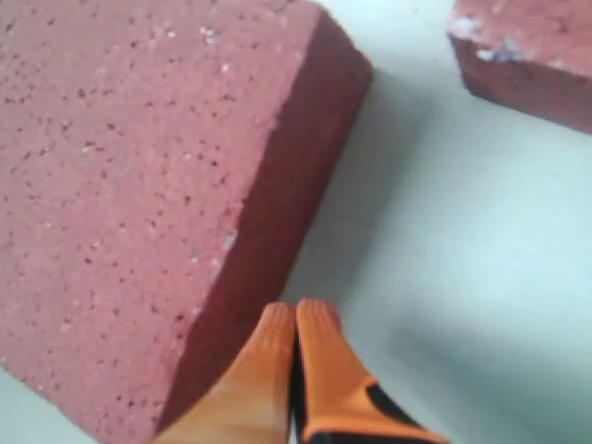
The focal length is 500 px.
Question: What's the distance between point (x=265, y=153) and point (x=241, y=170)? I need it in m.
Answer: approximately 0.006 m

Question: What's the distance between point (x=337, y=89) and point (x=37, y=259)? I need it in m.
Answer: approximately 0.093 m

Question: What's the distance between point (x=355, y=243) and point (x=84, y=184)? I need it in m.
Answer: approximately 0.079 m

